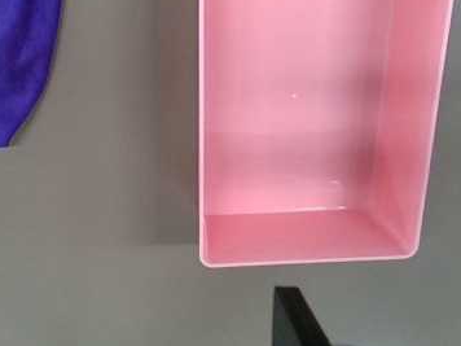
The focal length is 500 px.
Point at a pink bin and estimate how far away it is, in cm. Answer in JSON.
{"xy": [323, 47], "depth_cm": 57.5}
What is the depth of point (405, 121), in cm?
55.3
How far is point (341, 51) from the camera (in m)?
0.578
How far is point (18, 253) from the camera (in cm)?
63.7
